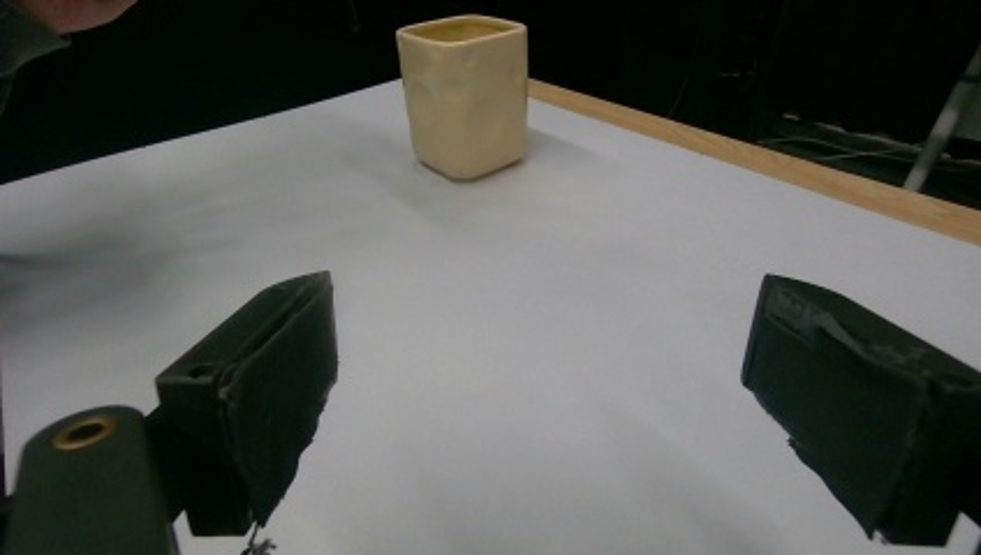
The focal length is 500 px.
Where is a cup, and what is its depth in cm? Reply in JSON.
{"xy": [463, 52], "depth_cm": 35.1}
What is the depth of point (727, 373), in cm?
24.7
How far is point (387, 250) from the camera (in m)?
0.346
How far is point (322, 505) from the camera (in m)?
0.205
